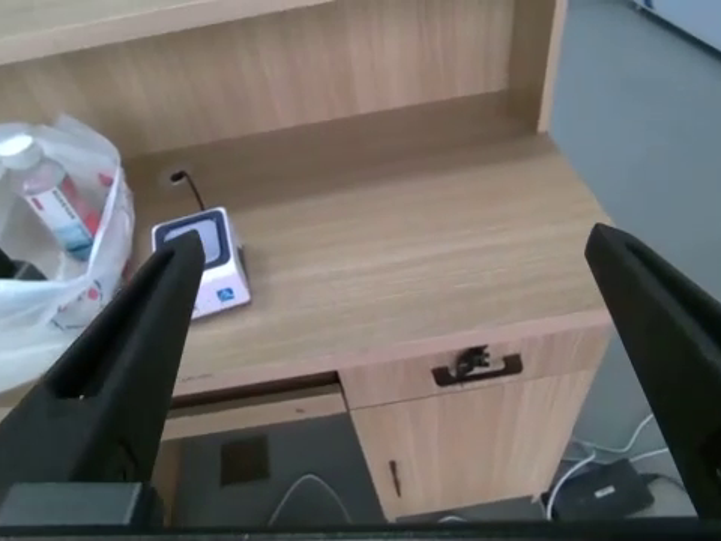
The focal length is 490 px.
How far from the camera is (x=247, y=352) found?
1.744 ft

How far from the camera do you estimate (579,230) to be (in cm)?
60.5

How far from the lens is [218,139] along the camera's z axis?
0.776 m

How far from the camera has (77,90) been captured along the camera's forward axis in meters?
0.682

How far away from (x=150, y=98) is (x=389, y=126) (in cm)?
35.6

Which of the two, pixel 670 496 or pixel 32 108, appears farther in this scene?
pixel 670 496

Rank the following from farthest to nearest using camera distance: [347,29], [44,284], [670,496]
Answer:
[670,496] > [347,29] > [44,284]

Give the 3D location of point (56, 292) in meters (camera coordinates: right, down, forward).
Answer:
(-0.321, 0.023, 0.514)

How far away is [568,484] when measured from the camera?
3.447ft

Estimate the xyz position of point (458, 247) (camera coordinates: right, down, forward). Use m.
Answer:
(0.123, -0.029, 0.615)

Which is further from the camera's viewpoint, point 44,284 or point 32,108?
point 32,108

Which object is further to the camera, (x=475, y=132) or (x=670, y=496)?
(x=670, y=496)

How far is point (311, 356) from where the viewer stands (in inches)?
20.59

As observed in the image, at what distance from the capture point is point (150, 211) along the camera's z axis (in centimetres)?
71.0

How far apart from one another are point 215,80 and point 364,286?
14.74 inches

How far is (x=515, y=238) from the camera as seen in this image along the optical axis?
0.613 metres

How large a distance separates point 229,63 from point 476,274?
1.463 feet

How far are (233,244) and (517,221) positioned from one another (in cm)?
35.7

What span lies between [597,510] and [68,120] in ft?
3.915

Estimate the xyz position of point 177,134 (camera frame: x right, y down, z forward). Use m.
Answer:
(-0.282, -0.211, 0.757)

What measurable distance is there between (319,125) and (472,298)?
1.297 ft

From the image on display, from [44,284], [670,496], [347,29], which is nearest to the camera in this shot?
[44,284]

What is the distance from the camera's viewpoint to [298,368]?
0.522 m
